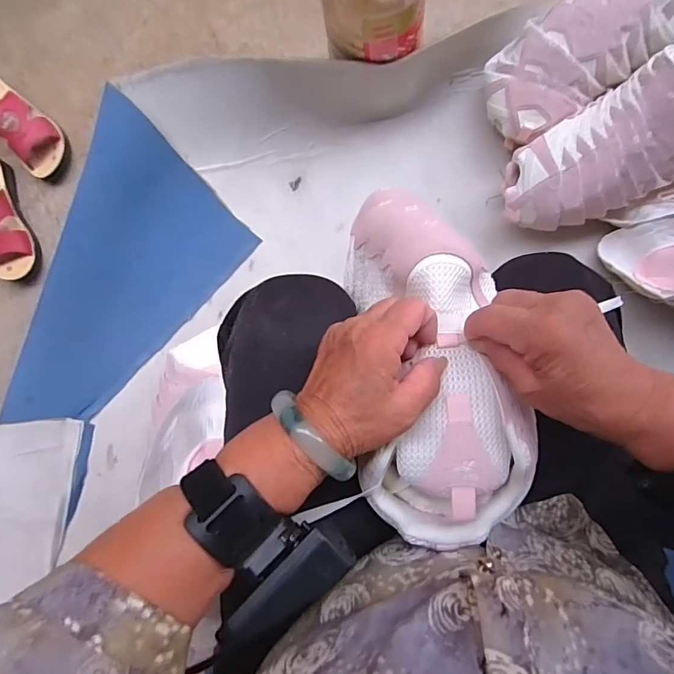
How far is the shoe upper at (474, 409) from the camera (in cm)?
33.7
